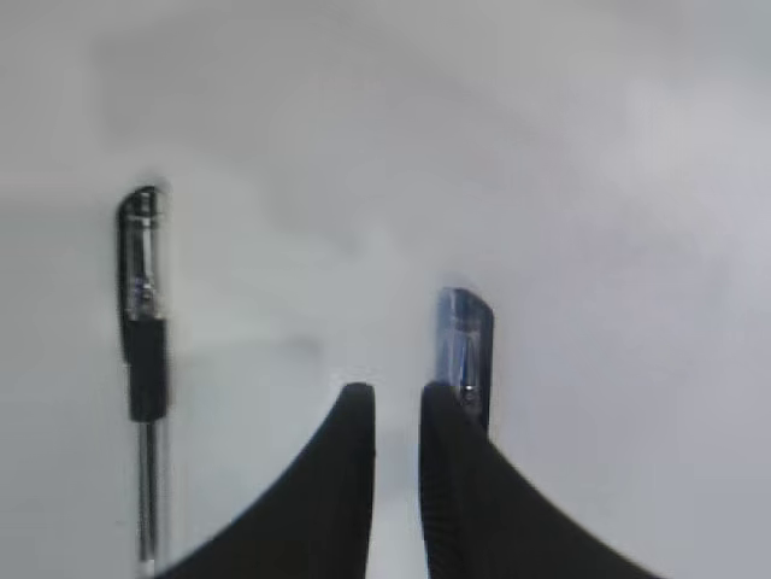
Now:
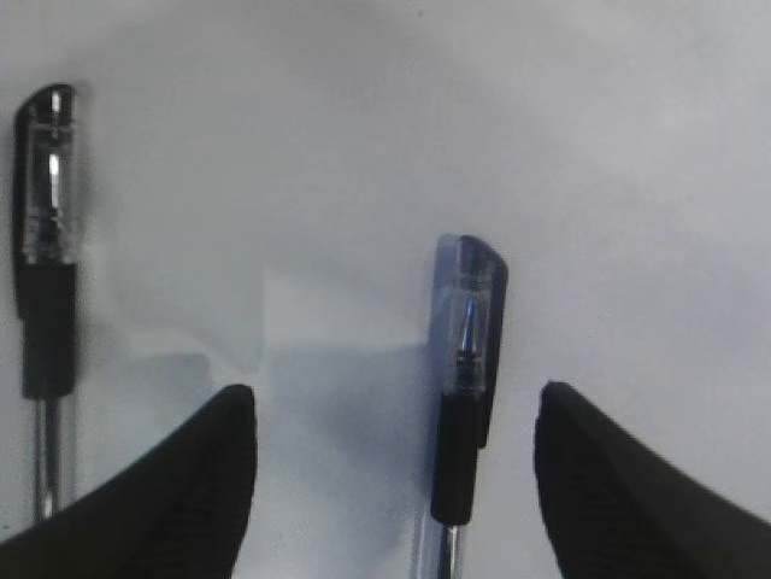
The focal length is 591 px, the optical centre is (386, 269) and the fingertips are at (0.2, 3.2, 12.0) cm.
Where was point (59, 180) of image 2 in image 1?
[151, 256]
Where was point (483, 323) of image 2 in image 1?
[475, 358]
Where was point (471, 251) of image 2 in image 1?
[462, 300]
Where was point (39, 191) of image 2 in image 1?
[136, 266]
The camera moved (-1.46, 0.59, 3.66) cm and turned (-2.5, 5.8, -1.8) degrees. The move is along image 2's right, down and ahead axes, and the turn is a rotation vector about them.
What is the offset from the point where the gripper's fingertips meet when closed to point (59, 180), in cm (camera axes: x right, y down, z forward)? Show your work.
Match in image 1: (151, 256)
Lens distortion: small
With the camera's turn undone = (151, 256) rotated by (2.5, -5.8, 1.8) degrees = (79, 220)
Disparity in y = 220 - 180 = 40 px
Pixels from centre = 220 - 269 = -49 px
Depth = (focal length * move down - pixels from centre * move ahead) / disparity = (591 * 0.59 - (-49) * 3.66) / 40 = (348.69 - (-179.34)) / 40 = 528.03 / 40 = 13.2 cm
Right of the camera = (x - centre x) * depth / focal length = (59 - 386) * 13.2 / 591 = -7.3 cm
Down from the camera = (y - centre y) * depth / focal length = (180 - 269) * 13.2 / 591 = -2.0 cm
Offset = (right, down, depth) - fingertips = (-7.3, -2.0, 13.2) - (0.2, 3.2, 12.0) = (-7.5, -5.2, 1.2) cm
Would the fingertips close on that exact spot? no
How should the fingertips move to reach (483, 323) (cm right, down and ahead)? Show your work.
Match in image 1: (475, 358)
Lens distortion: small
With the camera's turn undone = (475, 358) rotated by (2.5, -5.8, 1.8) degrees = (412, 333)
Disparity in x = 412 - 483 = -71 px
Pixels from centre = 412 - 386 = 26 px
Depth = (focal length * move right - pixels from centre * move ahead) / disparity = (591 * (-1.46) - 26 * 3.66) / (-71) = (-862.86 - 95.16) / (-71) = -958.02 / (-71) = 13.5 cm
Right of the camera = (x - centre x) * depth / focal length = (483 - 386) * 13.5 / 591 = 2.2 cm
Down from the camera = (y - centre y) * depth / focal length = (323 - 269) * 13.5 / 591 = 1.2 cm
Offset = (right, down, depth) - fingertips = (2.2, 1.2, 13.5) - (0.2, 3.2, 12.0) = (2.0, -2.0, 1.5) cm
Would the fingertips close on that exact spot? no
